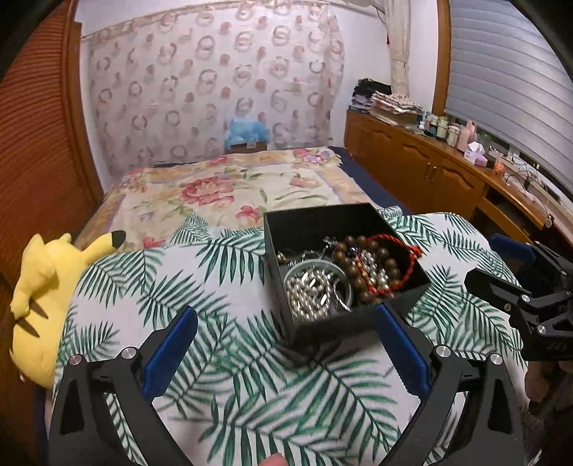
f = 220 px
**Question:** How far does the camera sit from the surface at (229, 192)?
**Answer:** Around 942 mm

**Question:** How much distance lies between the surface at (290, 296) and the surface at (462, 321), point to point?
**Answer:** Around 207 mm

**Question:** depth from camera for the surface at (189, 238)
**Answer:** Around 560 mm

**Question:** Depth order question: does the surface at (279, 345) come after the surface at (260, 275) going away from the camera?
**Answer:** Nope

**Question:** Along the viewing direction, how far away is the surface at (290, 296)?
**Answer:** Around 201 mm

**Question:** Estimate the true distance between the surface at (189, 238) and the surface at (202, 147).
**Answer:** Around 1534 mm

